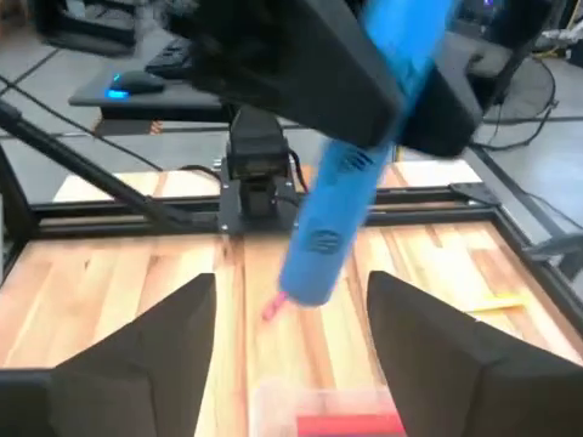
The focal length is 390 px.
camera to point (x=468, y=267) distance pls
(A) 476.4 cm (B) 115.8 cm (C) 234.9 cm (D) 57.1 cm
(D)
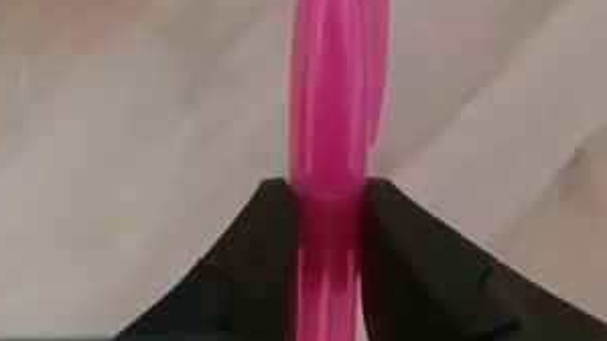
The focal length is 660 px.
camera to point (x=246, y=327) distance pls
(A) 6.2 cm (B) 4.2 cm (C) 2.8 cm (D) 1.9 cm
(A)
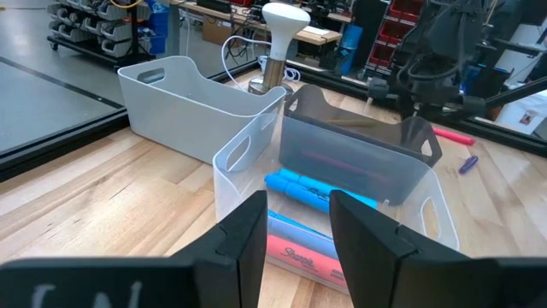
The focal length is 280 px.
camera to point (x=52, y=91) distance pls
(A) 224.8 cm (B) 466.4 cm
(A)
